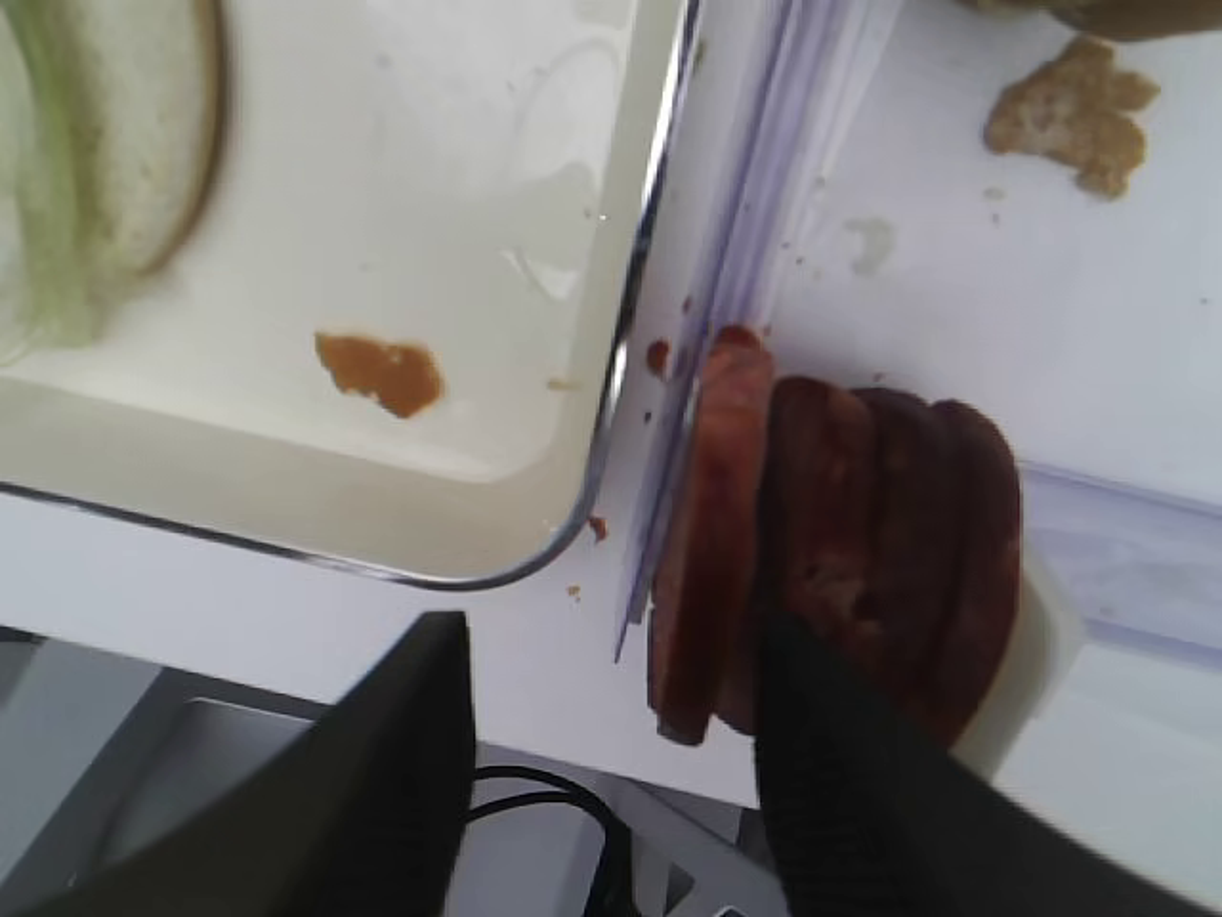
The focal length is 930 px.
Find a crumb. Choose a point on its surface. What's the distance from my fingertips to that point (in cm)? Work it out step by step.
Where the fingertips would meet: at (614, 687), depth: about 11.9 cm
Crumb: at (1062, 113), depth: about 15.5 cm
Ahead = object depth - fingertip depth = 15.5 - 11.9 = 3.6 cm
Right of the fingertips: about 7.4 cm
Down from the fingertips: about -8.5 cm
Straight-line distance = sqrt(ahead^2 + right^2 + down^2) = sqrt(3.6^2 + 7.4^2 + (-8.5)^2) = 11.8 cm
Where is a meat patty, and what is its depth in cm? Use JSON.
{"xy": [707, 572], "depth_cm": 11.9}
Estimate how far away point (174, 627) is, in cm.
22.1
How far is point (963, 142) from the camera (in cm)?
15.9
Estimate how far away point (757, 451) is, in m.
0.122
